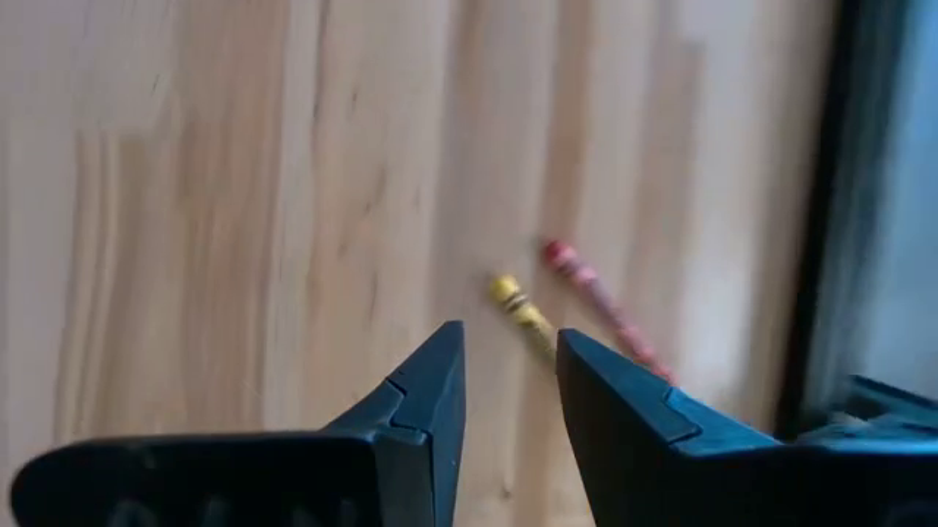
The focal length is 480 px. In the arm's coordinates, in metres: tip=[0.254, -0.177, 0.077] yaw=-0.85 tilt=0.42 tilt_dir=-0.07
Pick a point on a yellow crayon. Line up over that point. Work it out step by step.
Yellow crayon: pixel (512, 306)
Spot straight below the gripper: (437, 296)
Offset right in the picture ~ 0.032 m
Offset up in the picture ~ -0.006 m
Picture right, in the arm's axes = (cos(yaw), sin(yaw)) = (cos(-0.85), sin(-0.85)) = (0.660, -0.751)
Picture up, in the arm's axes = (-sin(yaw), cos(yaw)) = (0.751, 0.660)
Move = offset right * picture right + offset up * picture up = 0.032 * (0.660, -0.751) + (-0.006) * (0.751, 0.660) = (0.017, -0.028) m
Goal = tip + move = (0.254, -0.177) + (0.017, -0.028) = (0.271, -0.205) m
Length of the move = sqrt(0.017**2 + (-0.028)**2) = 0.033 m
Lined up to begin with (within 0.02 m)? 0.033 >= 0.02, so no
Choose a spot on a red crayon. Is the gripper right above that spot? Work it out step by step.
Red crayon: pixel (601, 309)
Spot straight below the gripper: (437, 296)
Offset right in the picture ~ 0.076 m
Offset up in the picture ~ -0.008 m
Picture right, in the arm's axes = (cos(yaw), sin(yaw)) = (cos(-0.85), sin(-0.85)) = (0.660, -0.751)
Picture up, in the arm's axes = (-sin(yaw), cos(yaw)) = (0.751, 0.660)
Move = offset right * picture right + offset up * picture up = 0.076 * (0.660, -0.751) + (-0.008) * (0.751, 0.660) = (0.044, -0.062) m
Goal = tip + move = (0.254, -0.177) + (0.044, -0.062) = (0.298, -0.239) m
Length of the move = sqrt(0.044**2 + (-0.062)**2) = 0.076 m
Lined up (within 0.02 m)? 0.076 >= 0.02, so no
